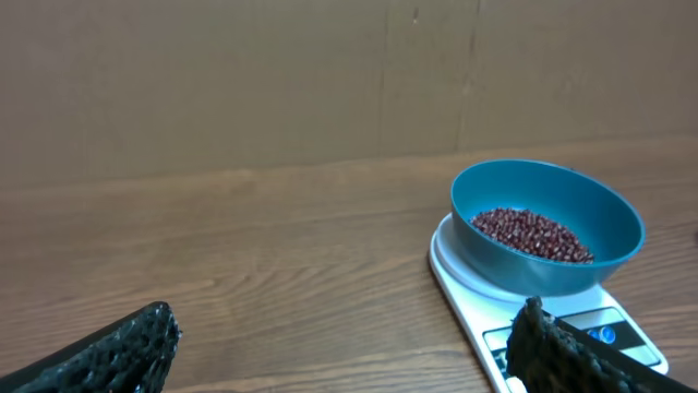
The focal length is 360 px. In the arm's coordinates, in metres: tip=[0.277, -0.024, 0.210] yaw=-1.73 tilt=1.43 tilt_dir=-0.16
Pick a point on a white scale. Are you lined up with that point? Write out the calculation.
White scale: at (469, 289)
Spot straight below the gripper: below the picture
Error right in the picture ≈ 0.120 m
Error up in the picture ≈ 0.180 m
Picture right, in the arm's axes = (cos(yaw), sin(yaw)) = (cos(-1.73), sin(-1.73)) = (-0.159, -0.987)
Picture up, in the arm's axes = (-sin(yaw), cos(yaw)) = (0.987, -0.159)
Move = error right × picture right + error up × picture up = 0.120 × (-0.159, -0.987) + 0.180 × (0.987, -0.159) = (0.159, -0.147) m
Goal = tip + move = (0.277, -0.024) + (0.159, -0.147) = (0.436, -0.171) m
Length of the move = √(0.159² + (-0.147)²) = 0.217 m
Lined up (within 0.02 m)? 0.217 ≥ 0.02, so no
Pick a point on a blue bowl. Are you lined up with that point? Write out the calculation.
Blue bowl: at (524, 270)
Spot straight below the gripper: below the picture
Error right in the picture ≈ 0.145 m
Error up in the picture ≈ 0.150 m
Picture right, in the arm's axes = (cos(yaw), sin(yaw)) = (cos(-1.73), sin(-1.73)) = (-0.159, -0.987)
Picture up, in the arm's axes = (-sin(yaw), cos(yaw)) = (0.987, -0.159)
Move = error right × picture right + error up × picture up = 0.145 × (-0.159, -0.987) + 0.150 × (0.987, -0.159) = (0.125, -0.167) m
Goal = tip + move = (0.277, -0.024) + (0.125, -0.167) = (0.402, -0.191) m
Length of the move = √(0.125² + (-0.167)²) = 0.209 m
Lined up (within 0.02 m)? 0.209 ≥ 0.02, so no
